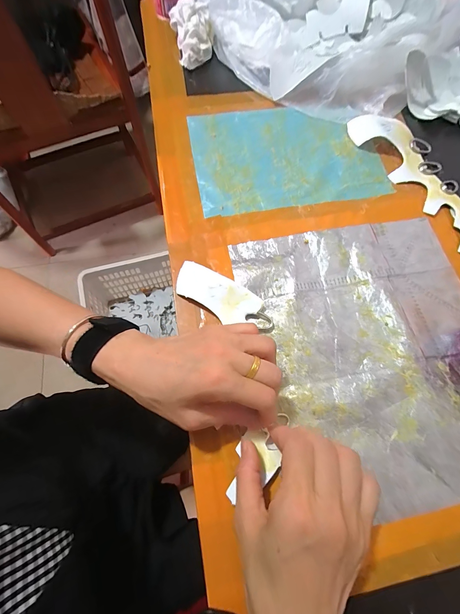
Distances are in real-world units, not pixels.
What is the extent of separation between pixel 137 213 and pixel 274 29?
0.903m

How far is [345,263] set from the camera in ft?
0.998

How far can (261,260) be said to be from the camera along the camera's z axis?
305 millimetres

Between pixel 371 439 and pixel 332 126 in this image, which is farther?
pixel 332 126

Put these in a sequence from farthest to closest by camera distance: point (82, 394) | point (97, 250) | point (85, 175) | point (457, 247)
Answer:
1. point (85, 175)
2. point (97, 250)
3. point (82, 394)
4. point (457, 247)

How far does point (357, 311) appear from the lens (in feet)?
0.931

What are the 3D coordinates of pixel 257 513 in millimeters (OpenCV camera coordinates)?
(20, 145, 177)

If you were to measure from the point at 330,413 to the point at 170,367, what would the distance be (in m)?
0.152

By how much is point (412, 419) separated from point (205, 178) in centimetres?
34.8

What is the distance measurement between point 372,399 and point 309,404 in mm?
60

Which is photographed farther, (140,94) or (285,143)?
(140,94)

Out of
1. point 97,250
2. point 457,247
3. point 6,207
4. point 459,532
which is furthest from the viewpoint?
point 97,250

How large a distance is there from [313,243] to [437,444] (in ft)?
0.746

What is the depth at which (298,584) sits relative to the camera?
0.143m

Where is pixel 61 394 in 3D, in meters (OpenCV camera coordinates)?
(-0.274, 0.145, 0.429)

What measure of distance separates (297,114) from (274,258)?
0.796 ft

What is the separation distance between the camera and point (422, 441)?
23.1cm

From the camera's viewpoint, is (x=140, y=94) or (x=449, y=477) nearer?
(x=449, y=477)

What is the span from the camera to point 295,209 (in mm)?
333

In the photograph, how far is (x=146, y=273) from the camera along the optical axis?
95.0 centimetres

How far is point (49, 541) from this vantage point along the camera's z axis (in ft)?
0.637

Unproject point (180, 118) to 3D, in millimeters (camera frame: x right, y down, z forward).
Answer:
(-65, -249, 390)

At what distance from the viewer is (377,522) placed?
0.677 feet
